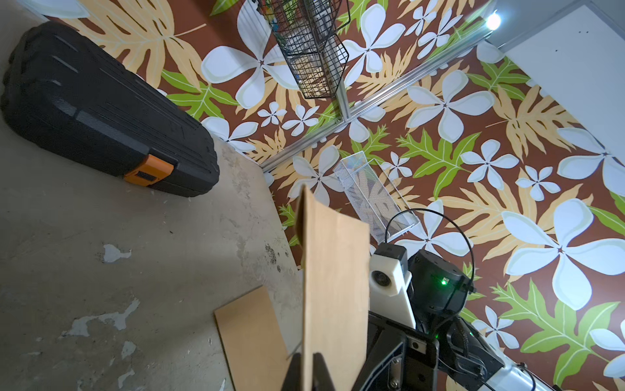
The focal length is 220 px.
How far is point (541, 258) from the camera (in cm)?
57.9
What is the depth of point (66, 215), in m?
0.222
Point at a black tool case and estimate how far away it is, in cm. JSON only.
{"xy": [76, 105], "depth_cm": 21.5}
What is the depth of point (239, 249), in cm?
47.0
